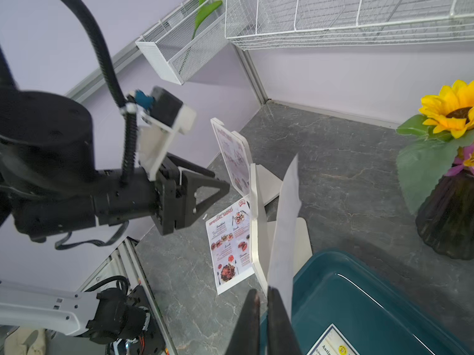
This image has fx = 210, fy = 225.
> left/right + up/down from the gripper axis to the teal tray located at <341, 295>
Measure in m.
right: 0.145 m, down: 0.254 m
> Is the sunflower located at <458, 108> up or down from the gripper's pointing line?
up
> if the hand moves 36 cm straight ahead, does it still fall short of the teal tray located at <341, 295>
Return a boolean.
false
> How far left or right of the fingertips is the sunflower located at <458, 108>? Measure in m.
right: 0.221 m
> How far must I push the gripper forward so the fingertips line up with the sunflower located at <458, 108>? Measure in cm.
18.6 cm
